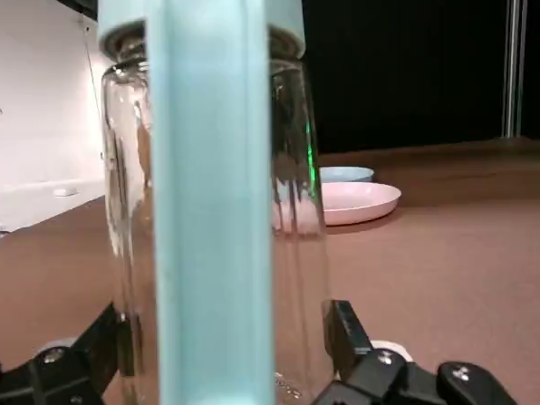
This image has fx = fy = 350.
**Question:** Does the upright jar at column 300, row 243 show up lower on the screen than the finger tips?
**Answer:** No.

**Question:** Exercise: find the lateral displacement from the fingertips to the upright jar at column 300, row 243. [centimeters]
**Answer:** Around 2.6 centimetres to the right.

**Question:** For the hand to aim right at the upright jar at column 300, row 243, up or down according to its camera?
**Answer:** Up in the wrist-cam view.

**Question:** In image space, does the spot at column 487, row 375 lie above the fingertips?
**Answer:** No.

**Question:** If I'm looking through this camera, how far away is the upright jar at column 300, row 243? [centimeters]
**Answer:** It's roughly 12.6 centimetres from the lens.

